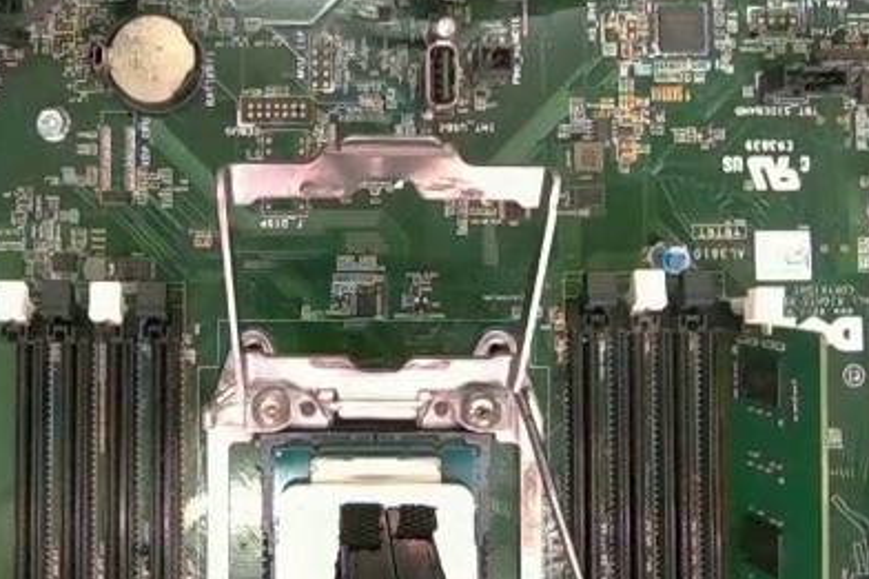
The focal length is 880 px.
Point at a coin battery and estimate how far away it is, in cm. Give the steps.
Location: (149, 63)
Edges: (117, 24), (188, 94)
Apparent span = sqrt((188 - 117)**2 + (94 - 24)**2) = 100 px
Real span ~ 2.3 cm
Distance from the camera = focal length * real span / apparent span = 880 * 2.3 / 100 = 20.2 cm
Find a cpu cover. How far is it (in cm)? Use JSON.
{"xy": [389, 167], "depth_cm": 20.1}
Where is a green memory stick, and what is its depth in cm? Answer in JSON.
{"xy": [770, 482], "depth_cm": 17.9}
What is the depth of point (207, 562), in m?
0.20
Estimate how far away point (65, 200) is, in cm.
20.3
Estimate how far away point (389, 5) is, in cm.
20.5
